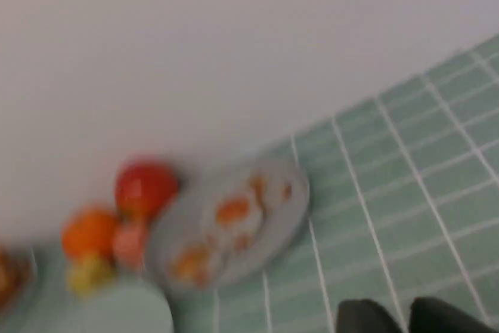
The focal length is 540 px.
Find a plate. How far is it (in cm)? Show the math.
Pixel: (176, 229)
Edges: (144, 265), (309, 190)
Apparent size = sqrt((309 - 144)**2 + (265 - 190)**2) = 181 px
Physical size ~ 17.7 cm
Distance from the camera = focal length * physical size / apparent size = 540 * 17.7 / 181 = 52.8 cm
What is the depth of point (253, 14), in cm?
52.4
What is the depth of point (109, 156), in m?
0.65
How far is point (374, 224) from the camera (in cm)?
44.0
